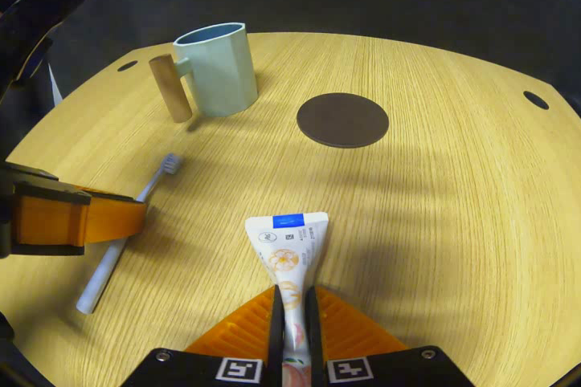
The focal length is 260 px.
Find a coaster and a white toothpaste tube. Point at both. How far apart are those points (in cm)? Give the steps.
Coaster: pixel (342, 120), depth ≈ 25.4 cm
White toothpaste tube: pixel (288, 246), depth ≈ 14.7 cm
Gap across the image ≈ 12.7 cm
Depth gap = 25.4 - 14.7 = 10.7 cm
Straight-line distance = √(gap across the image² + depth gap²) = √(12.7² + 10.7²) = 16.6 cm
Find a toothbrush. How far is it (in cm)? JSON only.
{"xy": [104, 272], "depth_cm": 16.4}
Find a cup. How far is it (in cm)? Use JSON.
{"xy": [215, 75], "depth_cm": 24.2}
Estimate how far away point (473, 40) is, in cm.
31.9
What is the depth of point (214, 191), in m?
0.215
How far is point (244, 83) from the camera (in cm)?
26.6
